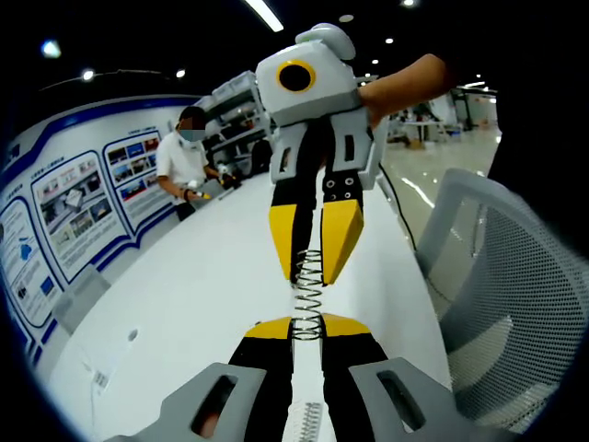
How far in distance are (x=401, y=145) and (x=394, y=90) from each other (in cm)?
549.1

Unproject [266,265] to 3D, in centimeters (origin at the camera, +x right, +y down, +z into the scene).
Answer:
(-7.4, 8.8, 41.9)

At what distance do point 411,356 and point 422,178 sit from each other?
3070mm

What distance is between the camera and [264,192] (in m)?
1.04

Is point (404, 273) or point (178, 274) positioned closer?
point (404, 273)

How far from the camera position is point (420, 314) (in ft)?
0.67

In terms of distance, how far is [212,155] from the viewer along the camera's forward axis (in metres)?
2.20

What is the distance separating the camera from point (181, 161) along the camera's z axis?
4.025 feet

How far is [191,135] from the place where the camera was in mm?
1198

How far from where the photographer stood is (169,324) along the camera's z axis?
1.011 feet

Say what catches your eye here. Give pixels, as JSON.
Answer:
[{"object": "spring", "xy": [306, 286]}]

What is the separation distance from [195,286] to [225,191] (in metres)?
1.29

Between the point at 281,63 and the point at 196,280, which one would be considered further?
the point at 196,280

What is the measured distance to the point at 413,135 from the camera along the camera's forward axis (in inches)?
169.34

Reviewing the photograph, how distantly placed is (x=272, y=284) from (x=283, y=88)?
1.052 ft

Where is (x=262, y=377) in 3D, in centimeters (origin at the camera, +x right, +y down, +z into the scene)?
(-1.2, 5.1, 5.0)

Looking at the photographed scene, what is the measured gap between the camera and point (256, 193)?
3.563 feet

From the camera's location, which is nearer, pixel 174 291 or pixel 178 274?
pixel 174 291
